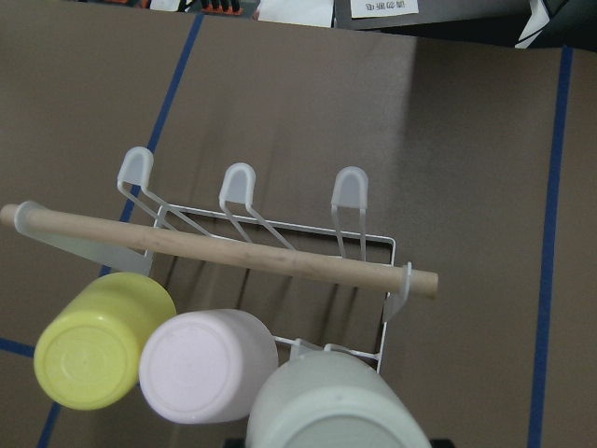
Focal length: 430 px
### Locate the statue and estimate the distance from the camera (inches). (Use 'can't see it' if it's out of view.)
can't see it

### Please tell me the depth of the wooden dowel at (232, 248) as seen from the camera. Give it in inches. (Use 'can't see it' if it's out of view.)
9.0

